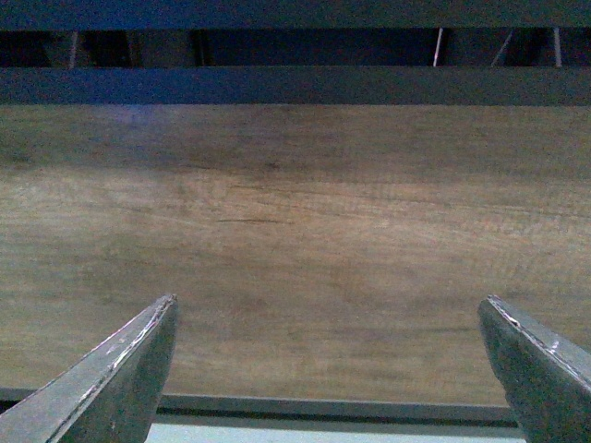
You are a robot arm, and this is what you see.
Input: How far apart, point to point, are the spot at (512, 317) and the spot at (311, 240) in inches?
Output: 11.5
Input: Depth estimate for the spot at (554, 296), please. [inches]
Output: 15.5
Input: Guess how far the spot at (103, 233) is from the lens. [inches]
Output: 15.1
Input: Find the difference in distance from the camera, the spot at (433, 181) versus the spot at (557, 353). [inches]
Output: 10.4
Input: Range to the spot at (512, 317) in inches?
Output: 3.4
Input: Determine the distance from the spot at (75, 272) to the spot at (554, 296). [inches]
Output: 20.8
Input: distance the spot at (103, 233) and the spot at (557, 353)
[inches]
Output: 15.8
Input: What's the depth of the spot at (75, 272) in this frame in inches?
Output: 16.1
